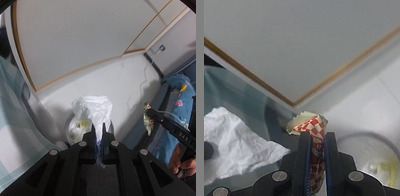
**I'm trying to tell which is farther from the camera, point <259, 45> or the red-and-white checkered wrapper at <315, 125>. Tell me briefly.**
Point <259, 45> is the farther one.

**Find the distance between point <287, 10> and the camera. Tell me briefly.**
Estimated at 38.6 centimeters.

**Estimate the distance between the camera and point <310, 98>. Tell me briefly.**
Around 61.1 centimeters.

